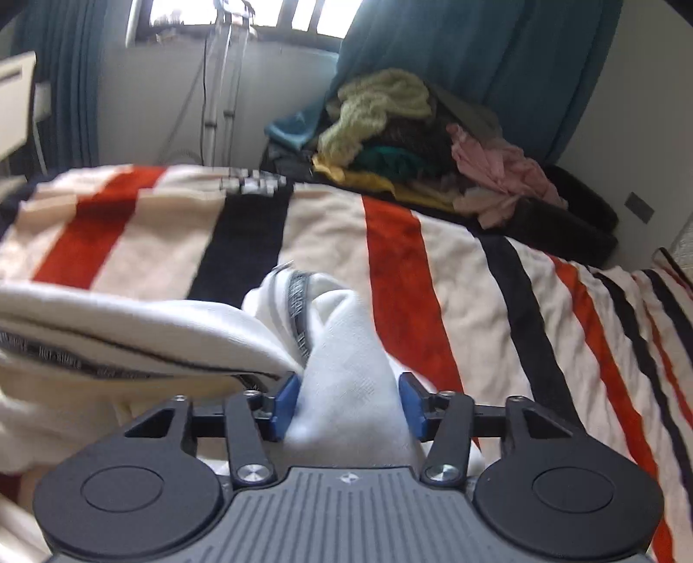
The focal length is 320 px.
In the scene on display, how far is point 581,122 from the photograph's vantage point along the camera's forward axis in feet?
4.450

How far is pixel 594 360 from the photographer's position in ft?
1.400

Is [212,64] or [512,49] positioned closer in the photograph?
[212,64]

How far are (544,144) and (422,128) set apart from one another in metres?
1.045

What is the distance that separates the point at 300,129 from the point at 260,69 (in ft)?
1.287

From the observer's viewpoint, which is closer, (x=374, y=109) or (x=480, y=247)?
(x=480, y=247)

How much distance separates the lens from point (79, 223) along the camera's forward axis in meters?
0.297

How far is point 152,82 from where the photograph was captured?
103.7cm

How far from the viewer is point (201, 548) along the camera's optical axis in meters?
0.037

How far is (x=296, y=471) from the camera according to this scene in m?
0.061

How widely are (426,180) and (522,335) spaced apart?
2.869 feet

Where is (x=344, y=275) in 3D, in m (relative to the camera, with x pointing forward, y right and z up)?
(0.395, -0.007, 0.032)

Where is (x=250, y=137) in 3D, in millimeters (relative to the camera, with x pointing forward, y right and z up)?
(1337, -471, 779)

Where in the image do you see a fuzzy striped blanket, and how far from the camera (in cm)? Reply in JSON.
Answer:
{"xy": [433, 260], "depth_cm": 46.6}

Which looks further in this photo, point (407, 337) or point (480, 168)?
point (480, 168)

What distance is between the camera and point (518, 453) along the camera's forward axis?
62 mm

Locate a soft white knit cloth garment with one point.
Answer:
(347, 368)

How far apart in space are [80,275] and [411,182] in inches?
42.67

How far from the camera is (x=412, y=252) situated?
462 millimetres
